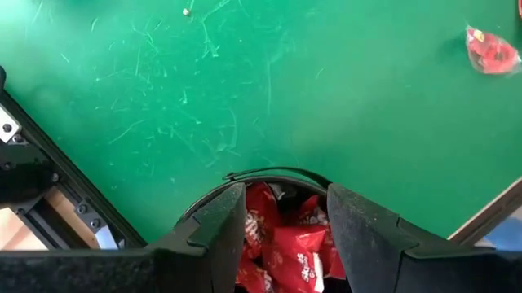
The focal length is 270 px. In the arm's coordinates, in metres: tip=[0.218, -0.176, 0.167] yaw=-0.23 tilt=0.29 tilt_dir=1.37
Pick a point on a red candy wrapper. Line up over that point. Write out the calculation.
Red candy wrapper: at (493, 55)
Spot straight below the gripper: (275, 157)
Gap right in the image: about 0.215 m
Gap up in the image: about 0.102 m
Image right, in the arm's axes = (cos(yaw), sin(yaw)) = (cos(-0.23), sin(-0.23)) = (0.974, -0.228)
Image up, in the arm's axes = (-sin(yaw), cos(yaw)) = (0.228, 0.974)
Move = gap right * image right + gap up * image up = 0.215 * (0.974, -0.228) + 0.102 * (0.228, 0.974) = (0.233, 0.050) m
Goal = tip + move = (0.218, -0.176) + (0.233, 0.050) = (0.451, -0.126) m
Length of the move = sqrt(0.233^2 + 0.050^2) = 0.238 m
Lined up to begin with (within 0.02 m)? 0.238 >= 0.02, so no
